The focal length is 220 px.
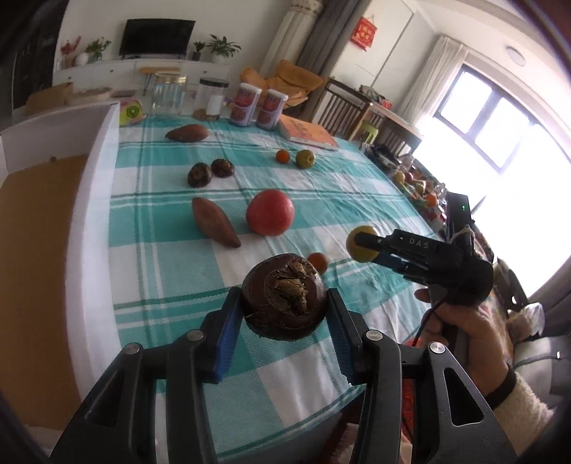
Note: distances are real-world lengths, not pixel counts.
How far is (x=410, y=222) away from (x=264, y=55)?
2.92m

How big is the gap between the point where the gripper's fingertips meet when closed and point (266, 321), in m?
0.03

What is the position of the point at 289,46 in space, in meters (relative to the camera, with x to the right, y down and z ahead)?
(0.082, -2.313, 1.943)

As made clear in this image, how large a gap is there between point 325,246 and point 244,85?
1.564 feet

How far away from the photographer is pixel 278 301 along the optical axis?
10.2 cm

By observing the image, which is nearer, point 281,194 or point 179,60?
point 281,194

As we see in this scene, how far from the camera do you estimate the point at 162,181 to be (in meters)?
0.32

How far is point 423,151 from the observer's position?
2.68m

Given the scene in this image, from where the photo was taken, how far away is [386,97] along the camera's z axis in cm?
255.0

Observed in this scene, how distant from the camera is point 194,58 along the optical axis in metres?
1.86

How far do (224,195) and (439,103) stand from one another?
139.91 inches

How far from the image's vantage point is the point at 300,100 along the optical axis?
5.757ft

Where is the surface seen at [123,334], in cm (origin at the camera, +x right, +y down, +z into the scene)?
(-16.0, 9.9, 16.2)

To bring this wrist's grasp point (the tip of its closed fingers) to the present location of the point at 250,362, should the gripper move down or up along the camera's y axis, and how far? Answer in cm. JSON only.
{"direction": "down", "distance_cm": 9.6}

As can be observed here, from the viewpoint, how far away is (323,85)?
2071mm

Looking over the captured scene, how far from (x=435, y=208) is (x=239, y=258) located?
0.96 m

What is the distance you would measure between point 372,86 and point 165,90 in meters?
2.99

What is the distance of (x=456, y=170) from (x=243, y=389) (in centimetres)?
353.5

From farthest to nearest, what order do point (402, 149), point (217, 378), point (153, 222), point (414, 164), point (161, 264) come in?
point (402, 149) → point (414, 164) → point (153, 222) → point (161, 264) → point (217, 378)

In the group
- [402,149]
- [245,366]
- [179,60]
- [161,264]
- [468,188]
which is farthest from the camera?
[402,149]

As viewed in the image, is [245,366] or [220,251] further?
[220,251]

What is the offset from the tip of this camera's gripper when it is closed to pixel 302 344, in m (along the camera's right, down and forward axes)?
(0.023, 0.091, 0.102)

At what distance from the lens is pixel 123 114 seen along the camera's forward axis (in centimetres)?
35.8

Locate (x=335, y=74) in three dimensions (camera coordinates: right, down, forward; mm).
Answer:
(628, -1897, 2022)

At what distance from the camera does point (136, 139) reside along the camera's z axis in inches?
14.33

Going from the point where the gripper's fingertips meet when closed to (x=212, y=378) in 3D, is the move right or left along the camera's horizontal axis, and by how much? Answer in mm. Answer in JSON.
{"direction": "left", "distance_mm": 24}

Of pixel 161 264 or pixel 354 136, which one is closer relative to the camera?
pixel 161 264
